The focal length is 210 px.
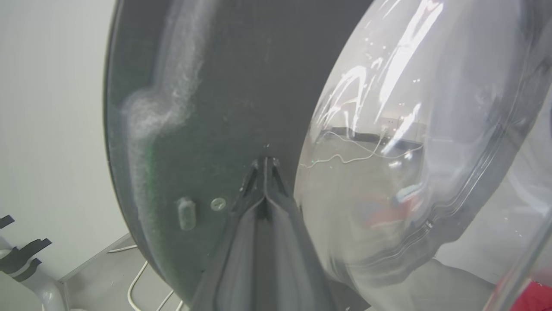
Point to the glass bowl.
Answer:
[410, 129]

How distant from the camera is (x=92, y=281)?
721 millimetres

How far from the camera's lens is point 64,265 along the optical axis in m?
0.68

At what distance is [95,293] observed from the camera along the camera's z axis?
2.238ft

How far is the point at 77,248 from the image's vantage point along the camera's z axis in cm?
69.2

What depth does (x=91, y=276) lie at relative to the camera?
0.74 meters

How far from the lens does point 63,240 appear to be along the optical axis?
0.65 m

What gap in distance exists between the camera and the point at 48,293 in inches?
23.43

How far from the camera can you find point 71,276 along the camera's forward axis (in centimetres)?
73.8
